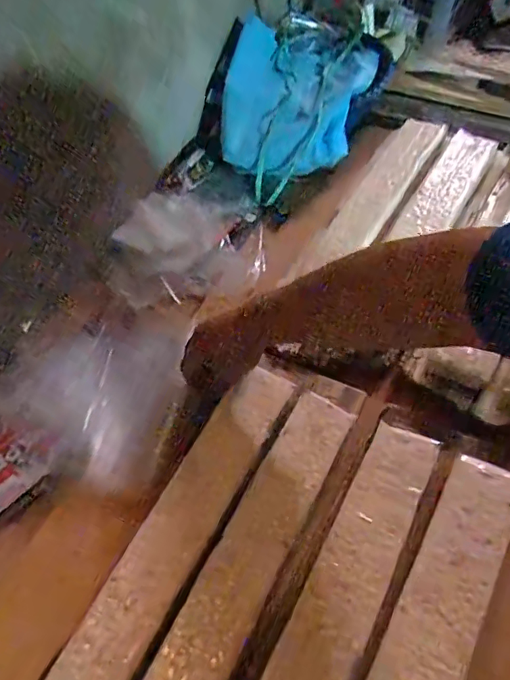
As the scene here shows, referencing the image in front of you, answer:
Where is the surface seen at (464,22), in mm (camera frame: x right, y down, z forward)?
(464, -705, 1120)

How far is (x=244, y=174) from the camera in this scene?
2.810 feet

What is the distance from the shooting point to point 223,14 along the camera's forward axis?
0.844 metres

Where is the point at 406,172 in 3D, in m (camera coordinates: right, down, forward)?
(0.227, -0.251, 0.758)

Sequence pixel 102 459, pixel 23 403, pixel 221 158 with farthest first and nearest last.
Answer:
pixel 221 158 > pixel 23 403 > pixel 102 459

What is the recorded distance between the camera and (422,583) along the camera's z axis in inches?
17.68

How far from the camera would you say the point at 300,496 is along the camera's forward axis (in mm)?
509

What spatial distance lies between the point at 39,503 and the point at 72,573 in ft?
0.291

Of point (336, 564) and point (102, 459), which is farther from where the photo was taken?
point (102, 459)

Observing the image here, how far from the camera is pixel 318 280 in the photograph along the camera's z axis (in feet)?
1.567

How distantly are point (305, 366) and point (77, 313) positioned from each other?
0.336m

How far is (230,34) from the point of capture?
2.863ft

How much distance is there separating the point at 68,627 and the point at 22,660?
49 millimetres

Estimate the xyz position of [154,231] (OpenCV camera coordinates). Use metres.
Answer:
(-0.153, -0.166, 0.782)

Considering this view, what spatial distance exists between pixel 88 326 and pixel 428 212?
0.503 metres

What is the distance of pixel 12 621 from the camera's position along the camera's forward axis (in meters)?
0.524

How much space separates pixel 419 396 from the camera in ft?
1.939

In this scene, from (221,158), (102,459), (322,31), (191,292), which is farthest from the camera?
(322,31)

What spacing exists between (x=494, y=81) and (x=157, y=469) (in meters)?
0.867

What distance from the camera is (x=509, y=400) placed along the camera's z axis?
1.810 feet

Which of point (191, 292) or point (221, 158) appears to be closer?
point (191, 292)

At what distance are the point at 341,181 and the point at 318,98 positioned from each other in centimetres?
13.4

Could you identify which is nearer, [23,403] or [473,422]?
[473,422]
